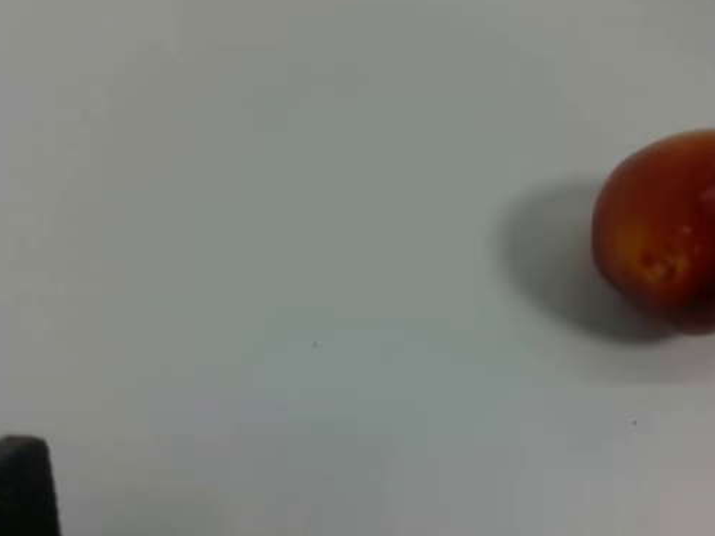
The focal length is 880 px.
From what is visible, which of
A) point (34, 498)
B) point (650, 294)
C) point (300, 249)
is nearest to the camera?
point (34, 498)

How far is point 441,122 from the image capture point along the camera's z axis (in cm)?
40.9

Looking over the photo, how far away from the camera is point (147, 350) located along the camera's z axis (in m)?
0.36

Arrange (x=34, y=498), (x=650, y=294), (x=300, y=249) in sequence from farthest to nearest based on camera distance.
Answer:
(x=300, y=249) > (x=650, y=294) > (x=34, y=498)

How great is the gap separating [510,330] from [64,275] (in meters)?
0.19

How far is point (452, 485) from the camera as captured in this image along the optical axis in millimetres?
329

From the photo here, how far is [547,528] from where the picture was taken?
320 mm

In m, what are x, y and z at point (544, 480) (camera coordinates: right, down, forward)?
(0.070, 0.079, 0.328)

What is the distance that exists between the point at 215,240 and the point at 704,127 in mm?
227

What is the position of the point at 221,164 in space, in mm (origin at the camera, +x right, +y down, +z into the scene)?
(-61, -47, 402)

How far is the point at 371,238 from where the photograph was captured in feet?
1.25

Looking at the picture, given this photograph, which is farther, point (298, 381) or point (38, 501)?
point (298, 381)

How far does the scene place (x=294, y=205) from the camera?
0.39 m

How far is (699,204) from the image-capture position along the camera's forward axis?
305mm

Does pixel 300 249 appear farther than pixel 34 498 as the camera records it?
Yes

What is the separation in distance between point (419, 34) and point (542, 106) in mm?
73

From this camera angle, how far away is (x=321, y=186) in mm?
395

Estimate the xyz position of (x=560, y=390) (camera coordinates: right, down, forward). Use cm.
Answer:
(8.0, 4.8, 34.5)

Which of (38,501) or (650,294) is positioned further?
(650,294)

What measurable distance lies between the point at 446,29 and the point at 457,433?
0.21 m

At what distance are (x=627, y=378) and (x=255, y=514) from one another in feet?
0.50

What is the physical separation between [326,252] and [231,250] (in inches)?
1.59

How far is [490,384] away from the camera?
13.67 inches
